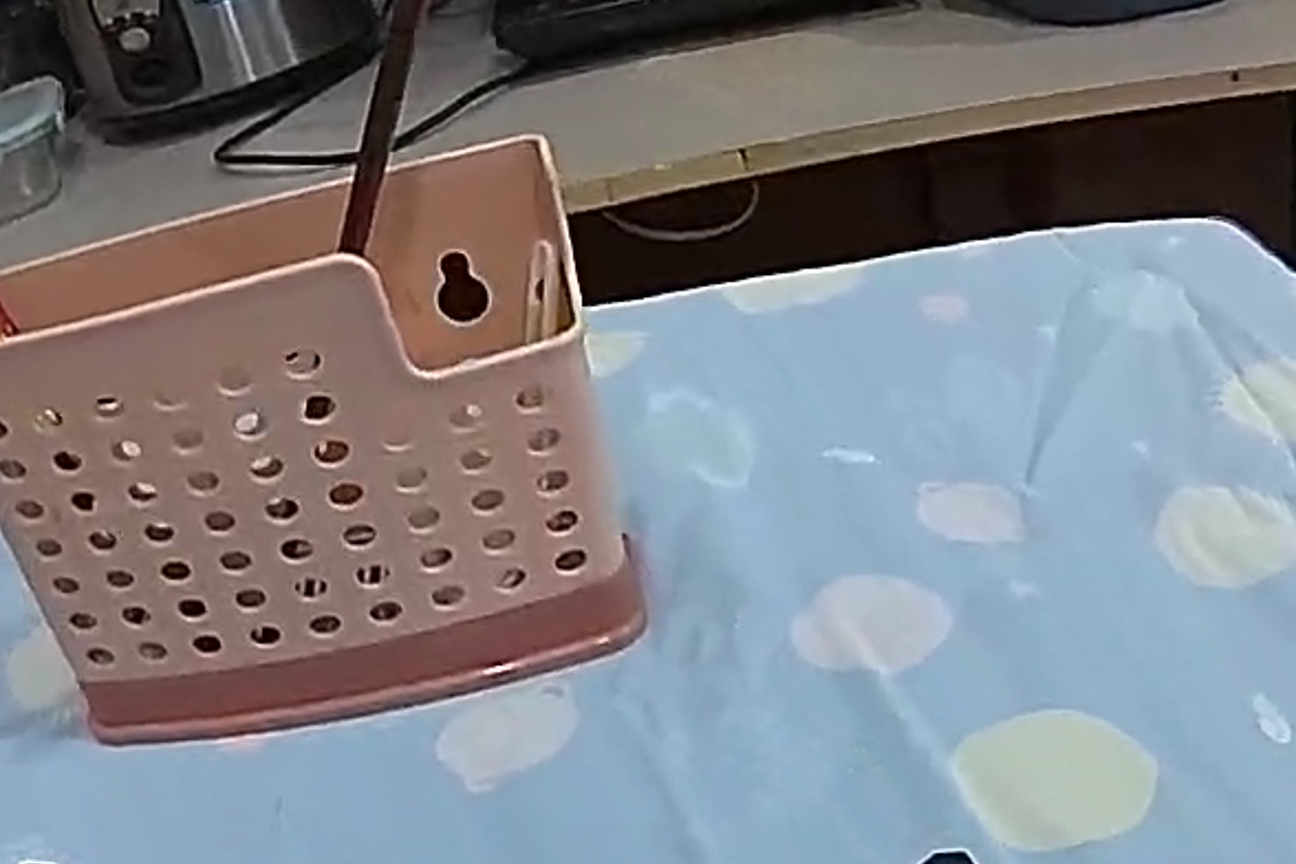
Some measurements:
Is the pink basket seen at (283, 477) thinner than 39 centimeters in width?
Yes.

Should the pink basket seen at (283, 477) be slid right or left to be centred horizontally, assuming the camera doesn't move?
Right.

